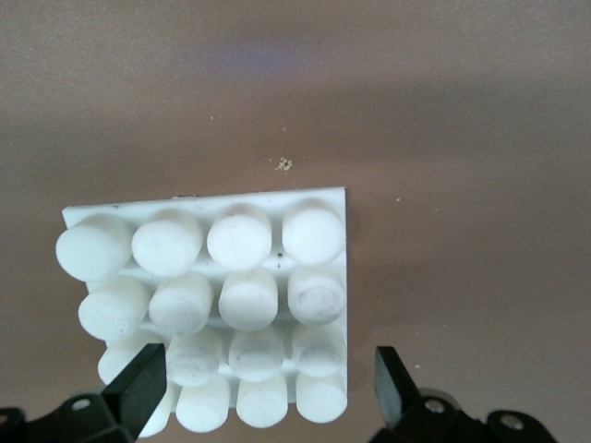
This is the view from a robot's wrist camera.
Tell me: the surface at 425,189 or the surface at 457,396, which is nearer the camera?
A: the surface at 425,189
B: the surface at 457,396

A

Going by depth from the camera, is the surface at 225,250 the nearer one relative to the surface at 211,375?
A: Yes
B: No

A

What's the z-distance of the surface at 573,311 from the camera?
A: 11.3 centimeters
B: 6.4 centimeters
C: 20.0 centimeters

C

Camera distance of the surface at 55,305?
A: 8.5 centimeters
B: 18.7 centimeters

B

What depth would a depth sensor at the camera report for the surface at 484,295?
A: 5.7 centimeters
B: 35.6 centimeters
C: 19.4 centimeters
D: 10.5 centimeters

C

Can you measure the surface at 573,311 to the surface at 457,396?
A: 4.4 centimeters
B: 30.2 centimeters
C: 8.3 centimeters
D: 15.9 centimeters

C

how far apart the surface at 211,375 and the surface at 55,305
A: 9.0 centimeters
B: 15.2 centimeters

A

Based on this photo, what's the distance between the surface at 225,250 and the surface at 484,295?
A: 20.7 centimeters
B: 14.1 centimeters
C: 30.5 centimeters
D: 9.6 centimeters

B

